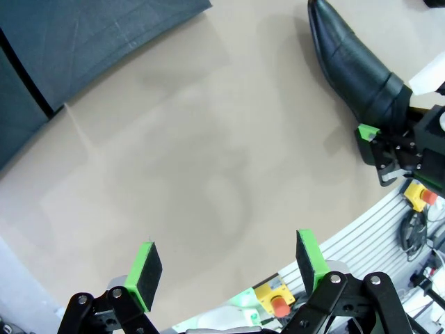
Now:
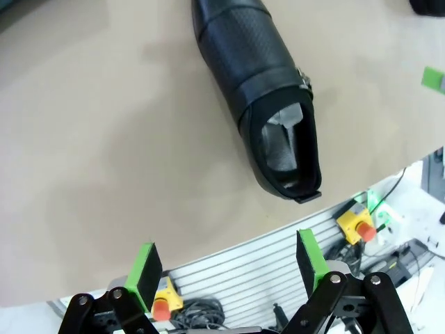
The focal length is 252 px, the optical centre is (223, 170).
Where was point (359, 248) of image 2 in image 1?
[423, 215]
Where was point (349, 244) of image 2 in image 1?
[416, 213]
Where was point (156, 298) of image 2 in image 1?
[275, 295]
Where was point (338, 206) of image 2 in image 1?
[403, 182]
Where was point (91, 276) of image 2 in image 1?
[230, 285]
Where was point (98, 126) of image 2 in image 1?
[238, 148]
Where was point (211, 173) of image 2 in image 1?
[327, 169]
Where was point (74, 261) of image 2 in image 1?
[215, 275]
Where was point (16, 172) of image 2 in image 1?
[156, 203]
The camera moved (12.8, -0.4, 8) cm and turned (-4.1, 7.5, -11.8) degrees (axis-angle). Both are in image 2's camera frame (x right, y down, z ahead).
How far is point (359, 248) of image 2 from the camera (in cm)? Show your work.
Same point in image 1: (423, 215)
Lens distortion: too large to triangulate
Depth ≈ 61.3 cm
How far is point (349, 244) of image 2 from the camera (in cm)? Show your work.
Same point in image 1: (416, 213)
Lens distortion: too large to triangulate
Depth ≈ 60.1 cm
